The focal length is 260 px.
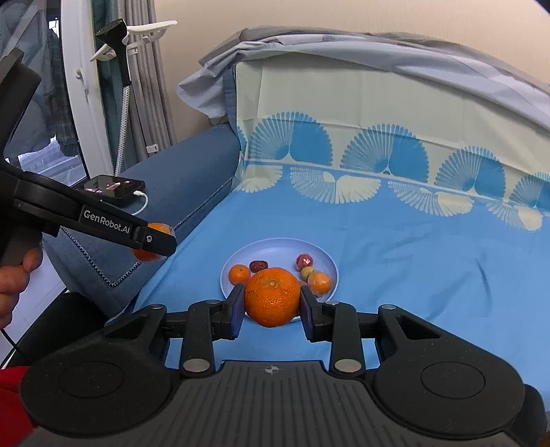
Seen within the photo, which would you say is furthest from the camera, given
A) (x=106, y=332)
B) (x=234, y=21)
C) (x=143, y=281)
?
(x=234, y=21)

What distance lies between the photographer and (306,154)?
0.756 metres

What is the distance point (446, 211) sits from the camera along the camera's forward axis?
0.567 m

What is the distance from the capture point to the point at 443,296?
0.362 meters

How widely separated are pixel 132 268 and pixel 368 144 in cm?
67.9

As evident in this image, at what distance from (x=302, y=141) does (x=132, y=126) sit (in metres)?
0.666

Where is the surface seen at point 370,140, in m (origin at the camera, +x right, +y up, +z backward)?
(0.285, 0.263, -0.682)

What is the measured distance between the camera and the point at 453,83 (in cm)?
50.6

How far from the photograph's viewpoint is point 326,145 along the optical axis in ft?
2.394

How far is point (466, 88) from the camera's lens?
19.53 inches

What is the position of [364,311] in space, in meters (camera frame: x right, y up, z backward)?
(0.143, -0.125, -0.369)

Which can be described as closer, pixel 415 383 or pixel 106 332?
pixel 415 383

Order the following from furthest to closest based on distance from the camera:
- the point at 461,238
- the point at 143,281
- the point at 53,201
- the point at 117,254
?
the point at 461,238 > the point at 143,281 > the point at 117,254 > the point at 53,201

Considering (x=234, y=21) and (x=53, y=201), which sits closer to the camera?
(x=53, y=201)

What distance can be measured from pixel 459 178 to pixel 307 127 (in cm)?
50.0

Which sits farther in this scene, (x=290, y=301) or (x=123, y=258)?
(x=123, y=258)

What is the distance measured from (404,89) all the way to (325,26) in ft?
1.199

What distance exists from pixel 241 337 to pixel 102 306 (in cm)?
23.9

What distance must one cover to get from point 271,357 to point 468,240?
496mm

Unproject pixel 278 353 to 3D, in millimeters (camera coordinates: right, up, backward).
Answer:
(8, -169, -326)

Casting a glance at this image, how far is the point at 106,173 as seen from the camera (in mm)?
1014

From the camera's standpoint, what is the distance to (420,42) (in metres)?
0.546

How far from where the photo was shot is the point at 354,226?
562mm
